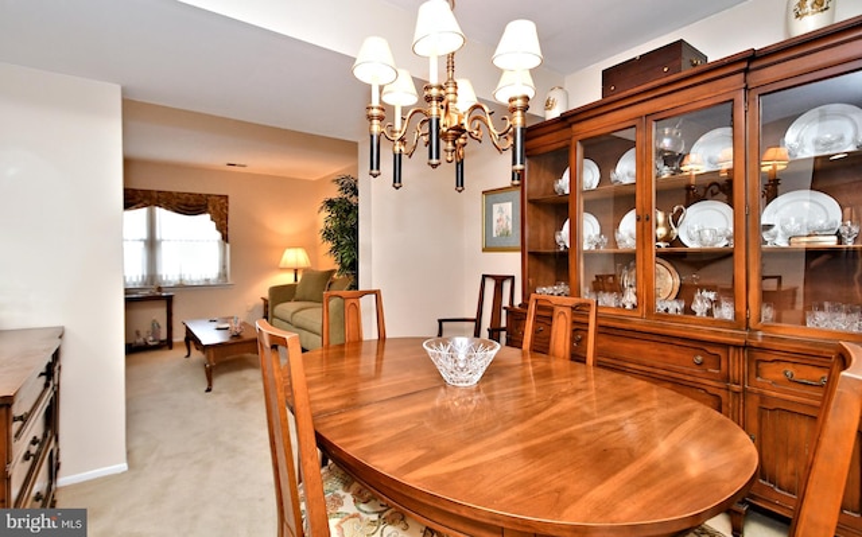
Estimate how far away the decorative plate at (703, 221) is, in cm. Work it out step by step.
Endpoints: (677, 228), (733, 228)
Real span ≈ 27.9 cm
Apparent span = 733 − 677 = 56 px
Focal length ≈ 410 px
Depth = focal length × real span / apparent span = 410 × 27.9 / 56 = 204.3 cm
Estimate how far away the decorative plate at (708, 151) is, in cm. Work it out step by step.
Endpoints: (712, 129), (711, 170)
Real span ≈ 20.1 cm
Apparent span = √((712 − 711)² + (170 − 129)²) = 41 px
Depth = focal length × real span / apparent span = 410 × 20.1 / 41 = 201.0 cm
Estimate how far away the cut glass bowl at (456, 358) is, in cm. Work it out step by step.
Endpoints: (422, 346), (501, 346)
Real span ≈ 25.9 cm
Apparent span = 501 − 422 = 79 px
Depth = focal length × real span / apparent span = 410 × 25.9 / 79 = 134.4 cm
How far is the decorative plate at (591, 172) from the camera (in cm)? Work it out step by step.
Endpoints: (591, 159), (591, 189)
Real span ≈ 18.5 cm
Apparent span = 189 − 159 = 30 px
Depth = focal length × real span / apparent span = 410 × 18.5 / 30 = 252.8 cm
